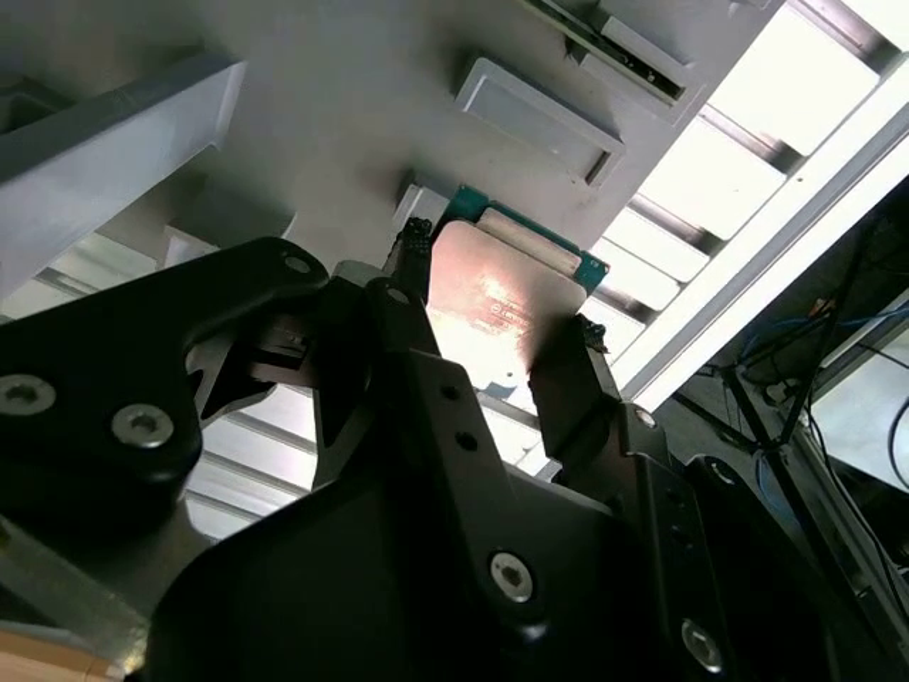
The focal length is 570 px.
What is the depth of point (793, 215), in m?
0.22
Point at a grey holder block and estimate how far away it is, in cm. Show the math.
Location: (493, 93)
Opposite edges: (466, 79), (614, 167)
Size in pixels = sqrt((614 - 466)^2 + (167 - 79)^2) = 172 px
Actual size: about 5.7 cm
Depth = focal length * actual size / size in pixels = 570 * 5.7 / 172 = 18.9 cm
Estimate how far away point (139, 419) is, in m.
0.07
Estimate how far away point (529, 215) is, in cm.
21.5
